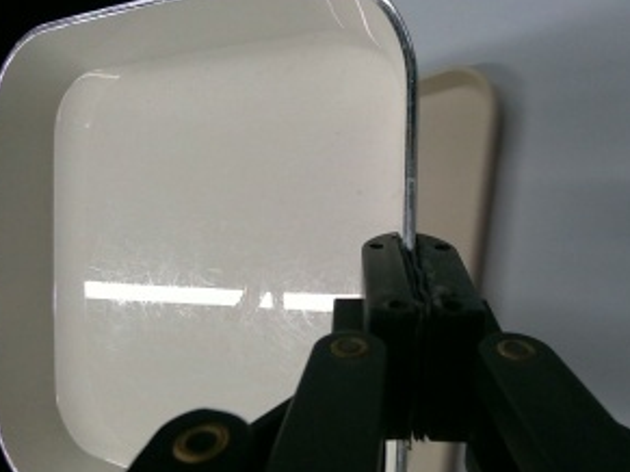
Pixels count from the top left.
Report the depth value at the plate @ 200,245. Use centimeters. 18.2 centimeters from the camera.
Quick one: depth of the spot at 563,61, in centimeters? Approximately 21.0 centimeters.
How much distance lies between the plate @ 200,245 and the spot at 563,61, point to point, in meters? I'd say 0.183 meters.
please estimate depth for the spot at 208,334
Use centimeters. Somewhere near 17.9 centimeters.
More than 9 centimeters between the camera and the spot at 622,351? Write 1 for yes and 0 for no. 1
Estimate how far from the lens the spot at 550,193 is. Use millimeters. Depth: 202 millimeters.
